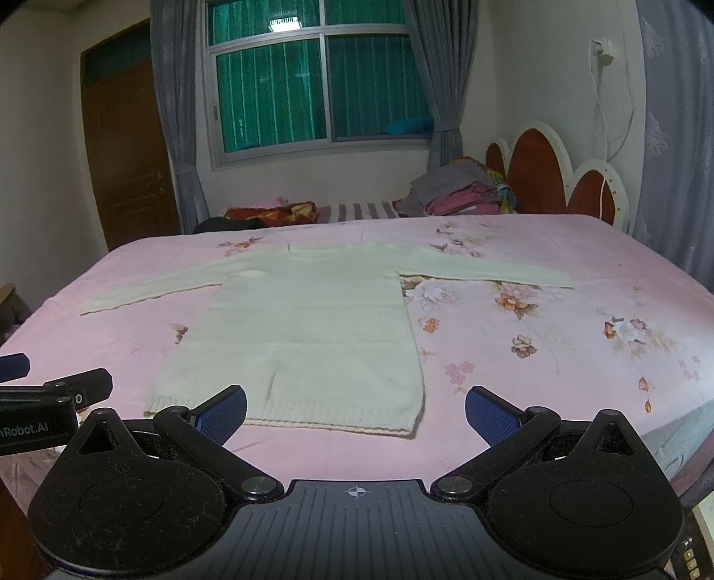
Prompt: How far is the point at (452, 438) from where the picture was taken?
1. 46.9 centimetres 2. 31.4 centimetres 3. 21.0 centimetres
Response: 2

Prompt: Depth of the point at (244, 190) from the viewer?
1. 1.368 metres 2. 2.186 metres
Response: 2

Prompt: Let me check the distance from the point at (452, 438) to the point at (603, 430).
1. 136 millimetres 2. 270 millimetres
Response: 2

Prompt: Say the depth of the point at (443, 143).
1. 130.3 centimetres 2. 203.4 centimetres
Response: 2

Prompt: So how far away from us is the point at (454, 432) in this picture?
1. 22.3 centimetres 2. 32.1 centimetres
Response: 2

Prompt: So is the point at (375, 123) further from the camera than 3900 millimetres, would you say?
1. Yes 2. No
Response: 2

